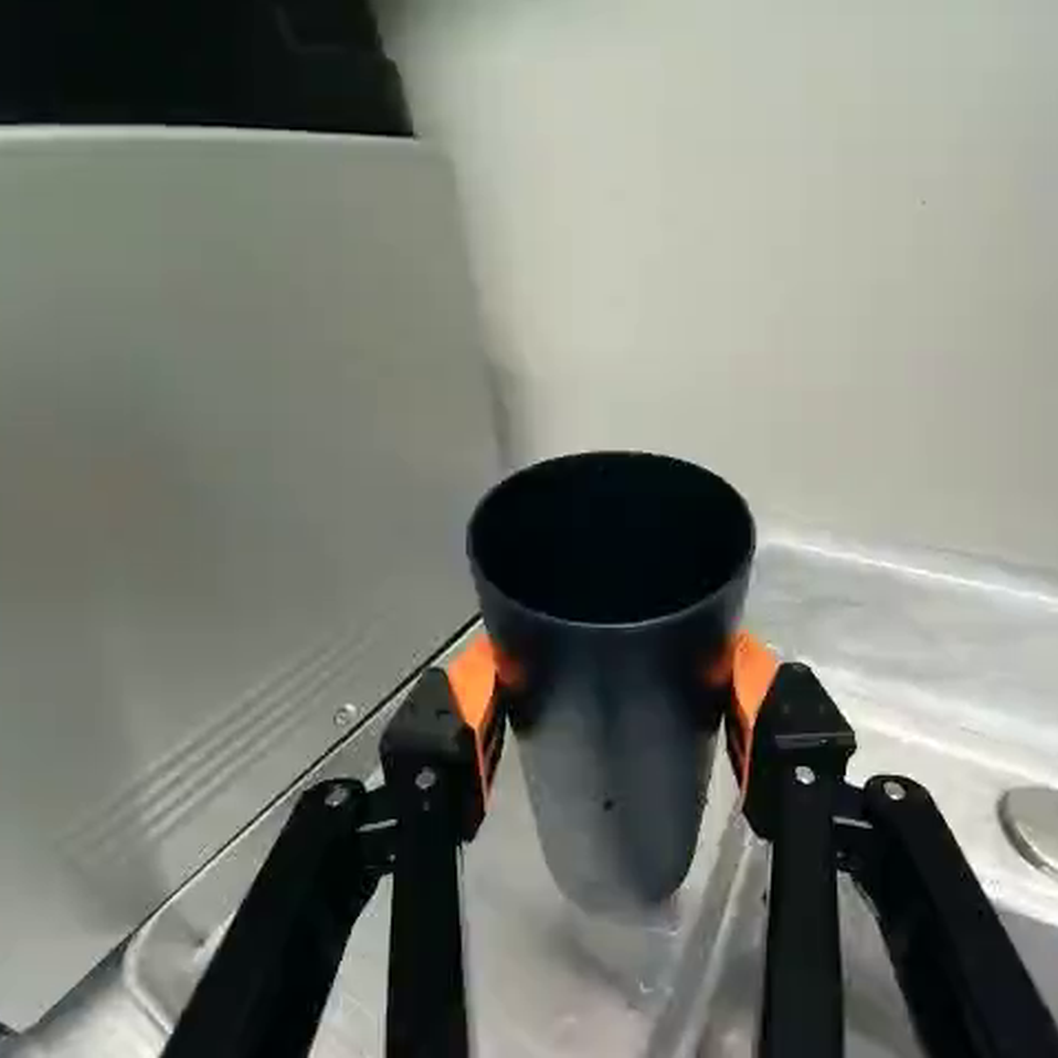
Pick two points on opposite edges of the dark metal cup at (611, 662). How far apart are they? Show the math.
Actual size ~ 16.4 cm
Opposite edges: (611, 453), (611, 908)
Size in pixels = 908 - 453 = 455 px
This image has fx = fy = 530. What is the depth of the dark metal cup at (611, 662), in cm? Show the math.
Depth = focal length * actual size / size in pixels = 530 * 16.4 / 455 = 19.1 cm
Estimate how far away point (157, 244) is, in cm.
18.6
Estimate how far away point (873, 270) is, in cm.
28.4
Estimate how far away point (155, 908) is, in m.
0.237
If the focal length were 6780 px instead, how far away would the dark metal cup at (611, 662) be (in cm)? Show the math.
Depth = focal length * actual size / size in pixels = 6780 * 16.4 / 455 = 244.4 cm
